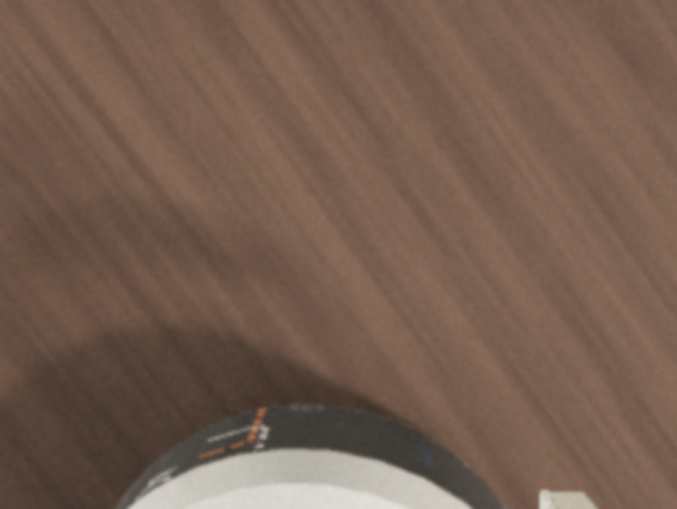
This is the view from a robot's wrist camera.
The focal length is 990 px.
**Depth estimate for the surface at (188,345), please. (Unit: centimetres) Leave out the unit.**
18.1

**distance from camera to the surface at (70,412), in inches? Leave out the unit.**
7.2

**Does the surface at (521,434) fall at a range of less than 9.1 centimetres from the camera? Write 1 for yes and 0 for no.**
0

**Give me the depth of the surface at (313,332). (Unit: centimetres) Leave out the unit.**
18.1

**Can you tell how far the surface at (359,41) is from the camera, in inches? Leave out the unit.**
6.9

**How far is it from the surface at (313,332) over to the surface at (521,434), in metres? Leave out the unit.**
0.043

